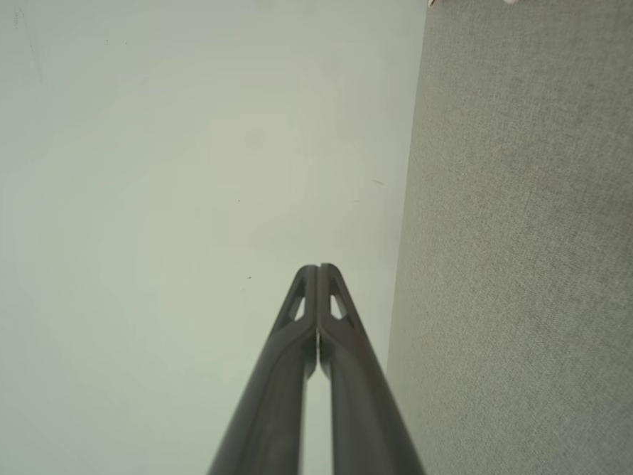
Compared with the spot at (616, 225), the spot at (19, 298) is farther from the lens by fifty-one centimetres.
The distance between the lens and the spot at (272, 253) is sixty-five centimetres.
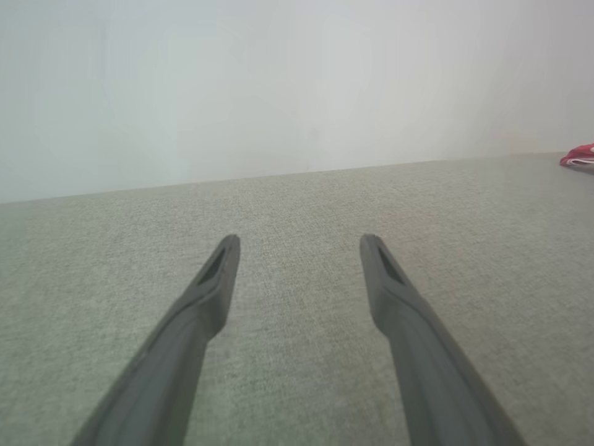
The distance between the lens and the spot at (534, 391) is eleven centimetres.
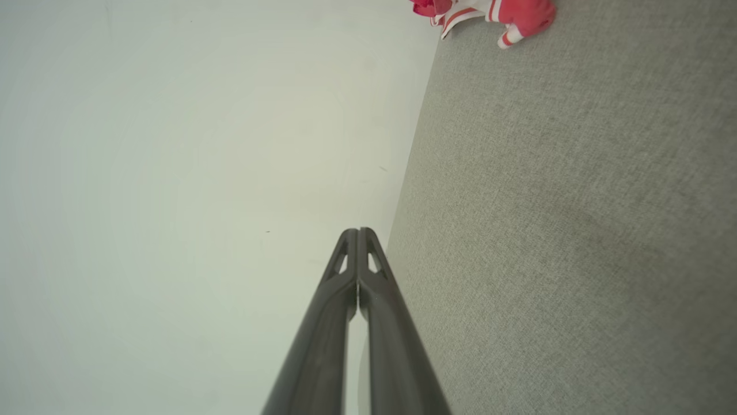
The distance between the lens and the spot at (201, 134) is fifty-four centimetres.
